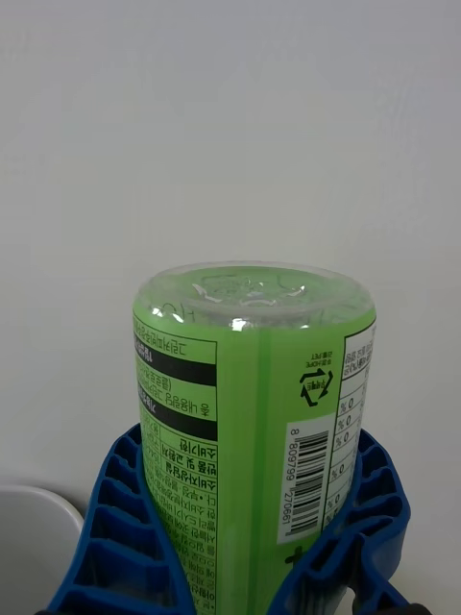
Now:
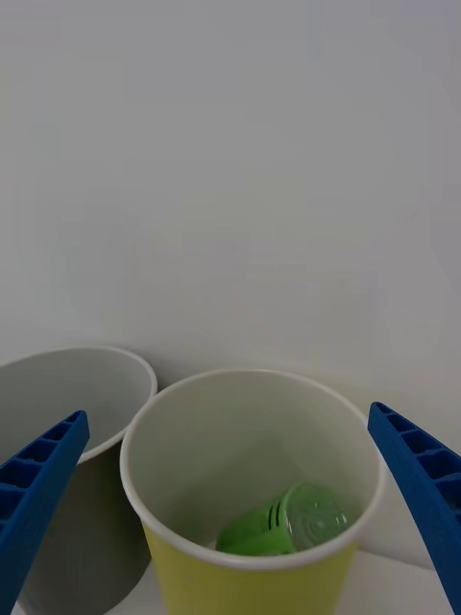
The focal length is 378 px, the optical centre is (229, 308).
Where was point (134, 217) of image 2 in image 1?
[46, 317]
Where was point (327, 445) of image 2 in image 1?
out of view
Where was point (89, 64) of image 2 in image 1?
out of view
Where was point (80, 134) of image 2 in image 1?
out of view
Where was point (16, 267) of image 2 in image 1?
out of view
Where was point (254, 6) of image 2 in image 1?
out of view
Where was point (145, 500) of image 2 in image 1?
out of view
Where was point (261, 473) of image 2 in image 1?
out of view
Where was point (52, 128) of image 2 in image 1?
out of view
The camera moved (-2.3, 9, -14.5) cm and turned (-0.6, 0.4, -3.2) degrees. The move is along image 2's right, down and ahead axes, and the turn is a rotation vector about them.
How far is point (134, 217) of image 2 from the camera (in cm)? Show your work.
Match in image 1: (46, 317)
Lens distortion: small
With the camera's turn undone = (46, 317) rotated by (0.6, -0.4, 3.2) degrees = (43, 303)
Shift in x = 43 - 134 = -91 px
Pixels from centre = 43 - 229 = -186 px
Depth = (focal length * move right - pixels from centre * move ahead) / shift = (378 * (-2.3) - (-186) * (-14.5)) / (-91) = (-869.4 - 2697) / (-91) = -3566.4 / (-91) = 39.2 cm
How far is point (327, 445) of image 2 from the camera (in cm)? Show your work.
Match in image 1: out of view, so can't triangulate
Depth by eye ≈ 35.9 cm
